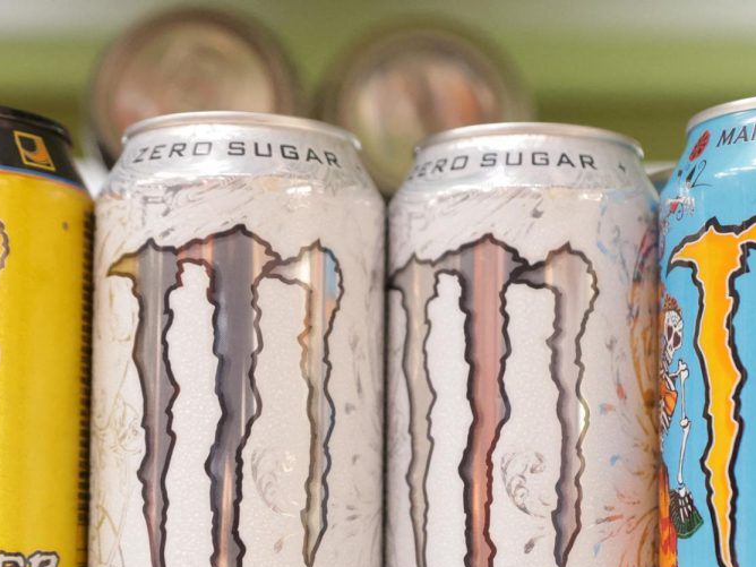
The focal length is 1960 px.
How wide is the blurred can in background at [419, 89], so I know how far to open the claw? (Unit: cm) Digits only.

5.7

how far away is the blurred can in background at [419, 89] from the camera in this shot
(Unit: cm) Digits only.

56.2

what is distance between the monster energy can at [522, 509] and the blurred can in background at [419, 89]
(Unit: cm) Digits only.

19.1

